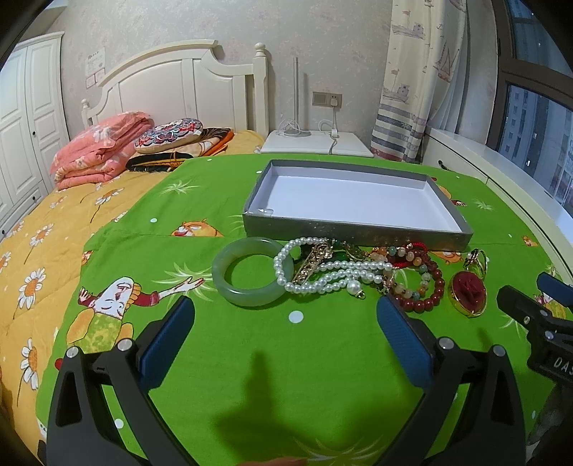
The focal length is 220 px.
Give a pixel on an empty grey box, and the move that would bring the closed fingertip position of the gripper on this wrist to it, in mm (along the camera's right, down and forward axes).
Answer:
(357,229), offset (78, -41, 100)

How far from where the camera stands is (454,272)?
20.6 centimetres

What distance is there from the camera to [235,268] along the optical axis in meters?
0.22

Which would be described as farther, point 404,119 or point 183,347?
point 404,119

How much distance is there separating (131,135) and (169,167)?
0.52 m

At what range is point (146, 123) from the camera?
1114mm

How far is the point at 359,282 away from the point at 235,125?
1.30 meters

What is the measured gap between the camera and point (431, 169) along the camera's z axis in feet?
1.47

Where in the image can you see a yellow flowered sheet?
(36, 244)

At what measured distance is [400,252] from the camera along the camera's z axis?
0.21m

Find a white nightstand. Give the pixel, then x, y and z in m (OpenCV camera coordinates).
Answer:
(314, 142), at (0.148, -0.474, 1.043)

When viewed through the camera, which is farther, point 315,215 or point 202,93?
point 202,93

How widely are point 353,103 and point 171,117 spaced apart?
1.17m

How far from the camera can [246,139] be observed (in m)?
1.10

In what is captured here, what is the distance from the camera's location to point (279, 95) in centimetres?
112.4

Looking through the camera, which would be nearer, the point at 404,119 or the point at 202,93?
the point at 404,119

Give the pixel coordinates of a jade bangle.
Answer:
(247,295)

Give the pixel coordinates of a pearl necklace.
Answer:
[332, 277]

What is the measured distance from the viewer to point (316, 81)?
1.06 meters

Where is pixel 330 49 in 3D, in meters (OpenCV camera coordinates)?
(0.255, -1.068, 0.911)

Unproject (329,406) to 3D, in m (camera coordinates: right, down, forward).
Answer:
(0.031, 0.121, 0.121)

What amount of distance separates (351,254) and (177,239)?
0.680ft

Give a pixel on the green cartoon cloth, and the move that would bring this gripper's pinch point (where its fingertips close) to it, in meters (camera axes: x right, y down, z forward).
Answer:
(287, 376), offset (0.001, 0.070, 0.010)
